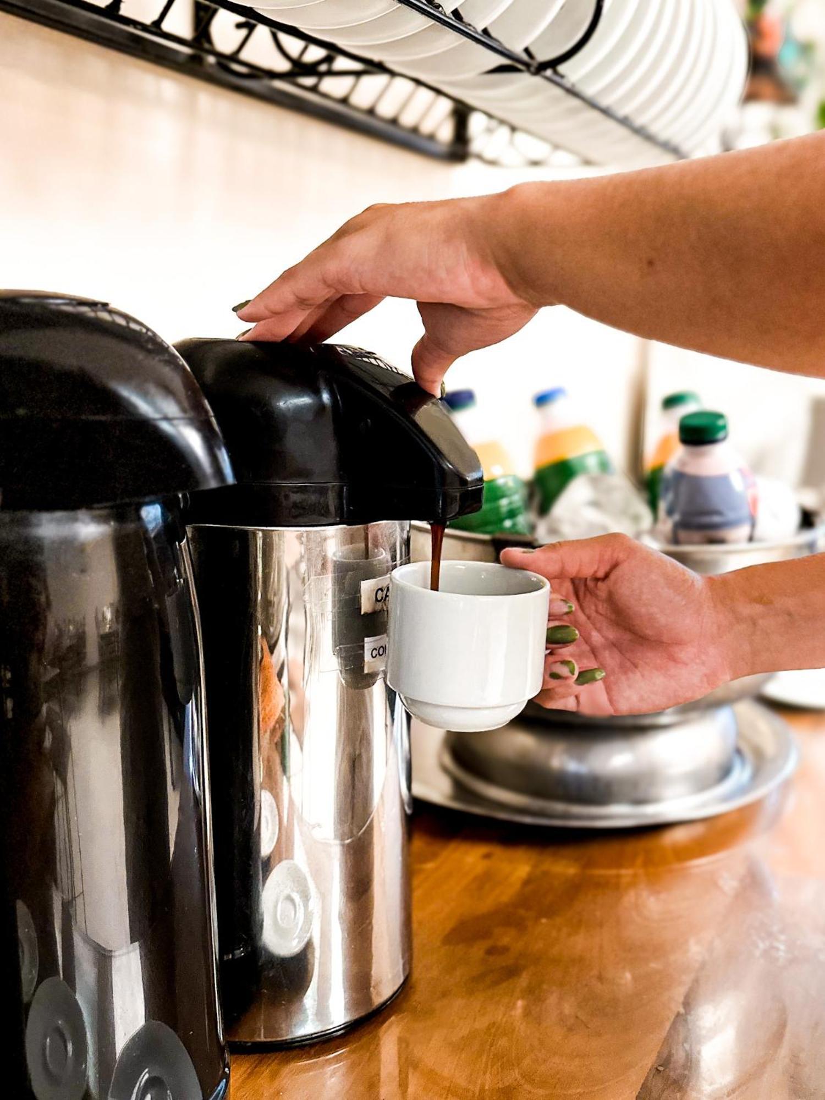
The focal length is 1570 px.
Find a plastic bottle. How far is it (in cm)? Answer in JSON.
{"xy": [495, 474], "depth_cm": 116.4}
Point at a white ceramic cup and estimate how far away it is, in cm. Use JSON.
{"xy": [466, 642], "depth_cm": 76.2}
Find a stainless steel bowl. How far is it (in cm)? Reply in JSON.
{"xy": [596, 760], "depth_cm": 109.1}
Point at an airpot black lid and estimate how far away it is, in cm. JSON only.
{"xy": [326, 439], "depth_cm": 77.2}
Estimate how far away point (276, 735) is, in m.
0.796
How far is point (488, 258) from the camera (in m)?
0.797
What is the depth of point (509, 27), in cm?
97.7
